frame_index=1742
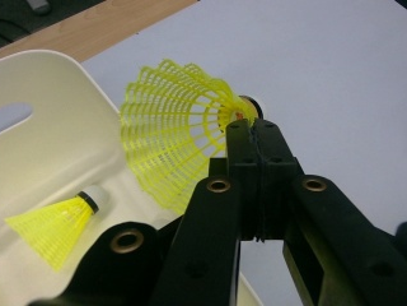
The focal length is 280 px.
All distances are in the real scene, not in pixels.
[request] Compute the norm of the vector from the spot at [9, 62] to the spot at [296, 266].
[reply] 221 millimeters.
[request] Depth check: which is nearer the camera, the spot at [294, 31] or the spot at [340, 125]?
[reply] The spot at [340, 125].
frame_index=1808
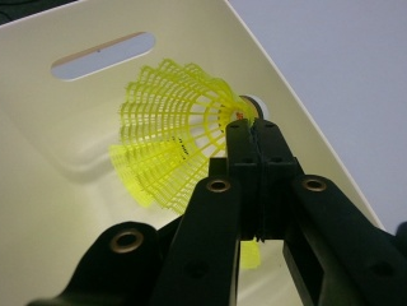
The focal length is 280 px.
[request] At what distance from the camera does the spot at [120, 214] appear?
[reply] 281 millimeters.
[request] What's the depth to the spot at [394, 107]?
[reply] 322 millimeters.
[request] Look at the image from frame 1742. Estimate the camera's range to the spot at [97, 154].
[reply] 321 millimeters.
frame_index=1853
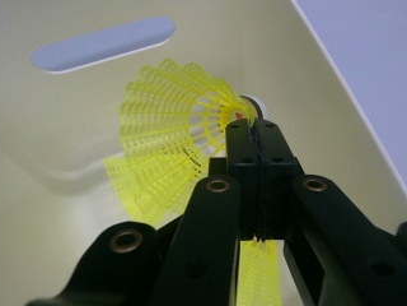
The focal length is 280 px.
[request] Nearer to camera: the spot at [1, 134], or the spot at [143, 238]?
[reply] The spot at [143, 238].
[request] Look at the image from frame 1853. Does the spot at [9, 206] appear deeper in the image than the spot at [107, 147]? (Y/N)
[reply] N.
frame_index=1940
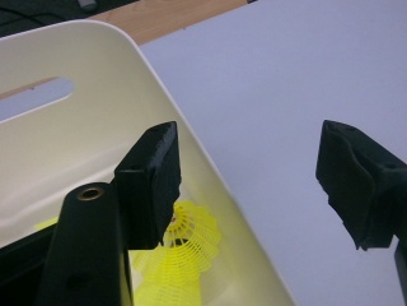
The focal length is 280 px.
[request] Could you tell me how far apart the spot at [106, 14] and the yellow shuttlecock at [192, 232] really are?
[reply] 342 millimeters.
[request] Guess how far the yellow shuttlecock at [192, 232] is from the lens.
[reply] 247 millimeters.
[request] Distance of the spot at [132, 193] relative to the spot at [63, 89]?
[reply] 305 millimeters.
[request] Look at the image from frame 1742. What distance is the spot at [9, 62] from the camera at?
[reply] 200 millimeters.
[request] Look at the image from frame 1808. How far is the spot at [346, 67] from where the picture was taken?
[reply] 343 millimeters.
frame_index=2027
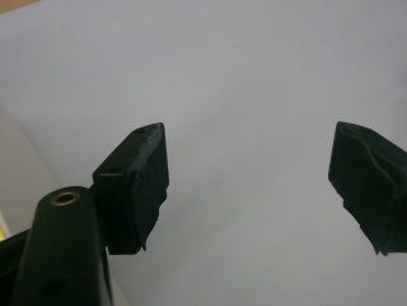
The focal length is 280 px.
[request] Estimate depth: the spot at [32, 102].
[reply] 268 millimeters.
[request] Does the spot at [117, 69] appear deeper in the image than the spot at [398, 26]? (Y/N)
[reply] N.
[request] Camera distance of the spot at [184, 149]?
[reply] 259 millimeters.
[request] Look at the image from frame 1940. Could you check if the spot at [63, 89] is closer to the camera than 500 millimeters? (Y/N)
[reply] Y.
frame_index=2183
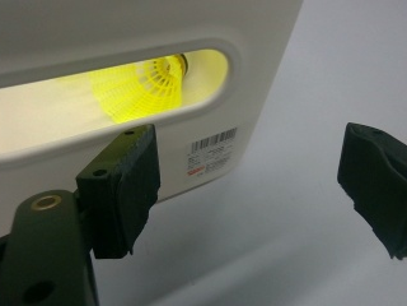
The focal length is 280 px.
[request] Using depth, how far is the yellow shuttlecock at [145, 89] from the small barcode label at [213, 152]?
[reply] 106 millimeters.
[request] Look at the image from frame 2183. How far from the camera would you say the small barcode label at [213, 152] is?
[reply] 154 millimeters.
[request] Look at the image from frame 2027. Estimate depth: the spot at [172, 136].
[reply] 264 millimeters.
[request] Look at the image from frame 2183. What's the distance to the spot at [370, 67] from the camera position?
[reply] 287 millimeters.
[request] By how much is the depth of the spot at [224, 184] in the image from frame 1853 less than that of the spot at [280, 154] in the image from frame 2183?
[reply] 125 millimeters.
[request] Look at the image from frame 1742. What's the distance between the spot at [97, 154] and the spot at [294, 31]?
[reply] 334 millimeters.
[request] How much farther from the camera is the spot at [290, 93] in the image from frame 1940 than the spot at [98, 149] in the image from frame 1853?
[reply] 94 millimeters.
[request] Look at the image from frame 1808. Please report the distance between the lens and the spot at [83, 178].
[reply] 293 millimeters.
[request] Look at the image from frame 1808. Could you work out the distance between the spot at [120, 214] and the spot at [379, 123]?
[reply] 313 millimeters.
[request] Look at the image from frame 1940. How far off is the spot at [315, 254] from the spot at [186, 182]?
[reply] 148 millimeters.
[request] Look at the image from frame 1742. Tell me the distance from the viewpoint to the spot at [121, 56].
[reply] 381 millimeters.
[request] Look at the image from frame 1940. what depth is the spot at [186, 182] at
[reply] 279 millimeters.
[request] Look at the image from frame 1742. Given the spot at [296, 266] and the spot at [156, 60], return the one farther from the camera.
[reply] The spot at [156, 60].
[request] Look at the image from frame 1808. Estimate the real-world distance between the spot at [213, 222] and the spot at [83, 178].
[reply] 259 millimeters.
